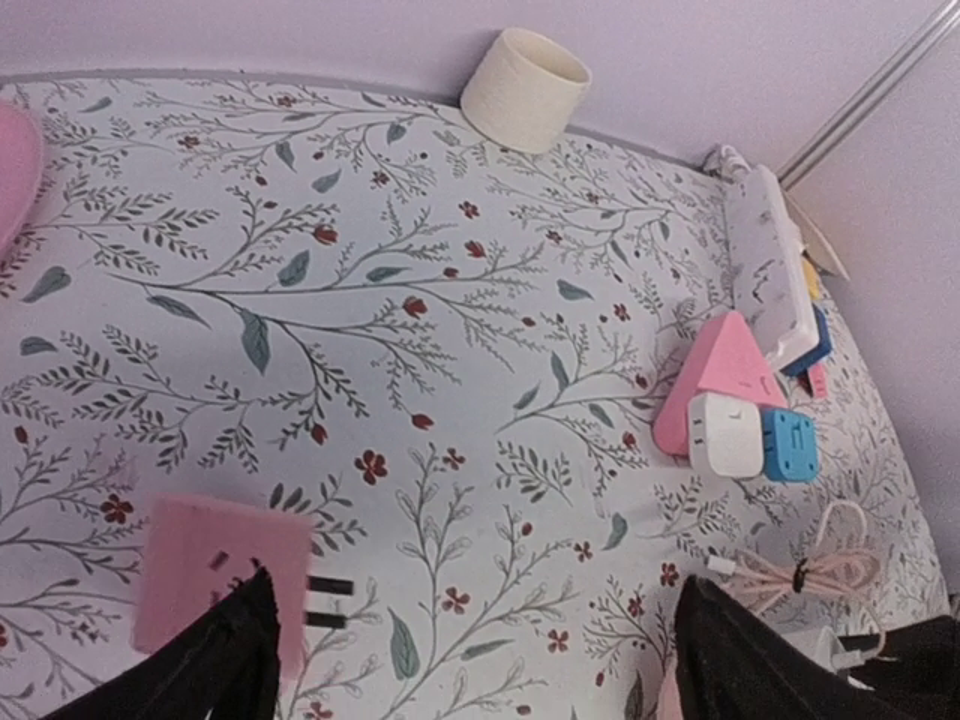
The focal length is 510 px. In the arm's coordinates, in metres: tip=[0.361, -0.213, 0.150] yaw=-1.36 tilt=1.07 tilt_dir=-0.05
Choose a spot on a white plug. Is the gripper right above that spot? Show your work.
White plug: at (725, 428)
Spot straight below the gripper: (343, 625)
Error right in the picture ≈ 0.220 m
Error up in the picture ≈ 0.116 m
Picture right, in the arm's axes = (cos(yaw), sin(yaw)) = (cos(-1.36), sin(-1.36)) = (0.209, -0.978)
Picture up, in the arm's axes = (-sin(yaw), cos(yaw)) = (0.978, 0.209)
Move = error right × picture right + error up × picture up = 0.220 × (0.209, -0.978) + 0.116 × (0.978, 0.209) = (0.159, -0.191) m
Target = tip + move = (0.361, -0.213) + (0.159, -0.191) = (0.520, -0.404) m
Length of the move = √(0.159² + (-0.191)²) = 0.249 m
Lined up (within 0.02 m)? 0.249 ≥ 0.02, so no
